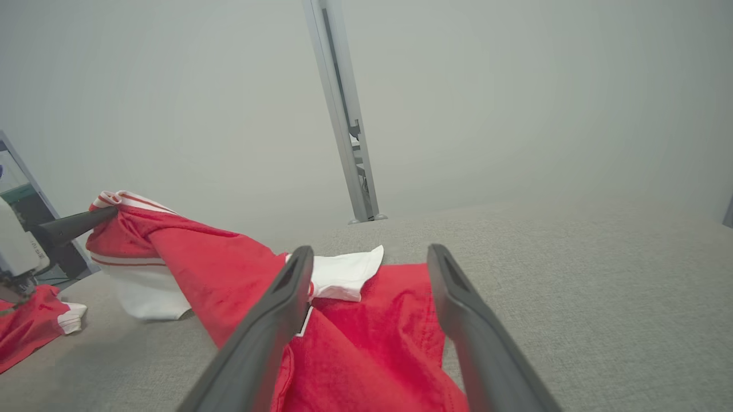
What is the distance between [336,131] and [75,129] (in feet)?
2.349

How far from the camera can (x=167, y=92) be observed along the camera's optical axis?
2.218 feet

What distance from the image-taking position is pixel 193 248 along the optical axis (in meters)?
0.290

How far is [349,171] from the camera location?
2.422 ft

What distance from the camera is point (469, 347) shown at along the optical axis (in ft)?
0.224

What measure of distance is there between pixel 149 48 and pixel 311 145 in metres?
0.429

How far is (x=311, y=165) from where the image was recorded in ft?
2.411

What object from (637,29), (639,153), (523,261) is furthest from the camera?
(639,153)

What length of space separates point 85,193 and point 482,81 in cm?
113.9

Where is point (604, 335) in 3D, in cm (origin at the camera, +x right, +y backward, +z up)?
(17.8, -20.6, -7.9)

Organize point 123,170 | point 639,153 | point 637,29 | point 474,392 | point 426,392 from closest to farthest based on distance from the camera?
point 474,392, point 426,392, point 637,29, point 639,153, point 123,170

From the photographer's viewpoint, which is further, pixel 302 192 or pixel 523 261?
pixel 302 192

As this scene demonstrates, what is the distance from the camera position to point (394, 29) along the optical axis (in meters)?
0.588

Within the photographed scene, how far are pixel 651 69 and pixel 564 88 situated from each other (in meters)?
0.177

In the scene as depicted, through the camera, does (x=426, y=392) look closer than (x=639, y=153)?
Yes

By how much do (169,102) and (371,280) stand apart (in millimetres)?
723

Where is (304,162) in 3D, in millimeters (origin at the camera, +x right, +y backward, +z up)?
(-158, -732, 175)

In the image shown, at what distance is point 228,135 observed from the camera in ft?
2.344

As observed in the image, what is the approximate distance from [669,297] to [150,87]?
0.984 m

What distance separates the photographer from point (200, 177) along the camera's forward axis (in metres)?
0.772

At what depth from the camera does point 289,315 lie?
0.080m

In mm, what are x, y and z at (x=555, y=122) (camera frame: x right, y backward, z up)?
(430, -632, 246)

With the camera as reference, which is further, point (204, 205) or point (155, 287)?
point (204, 205)
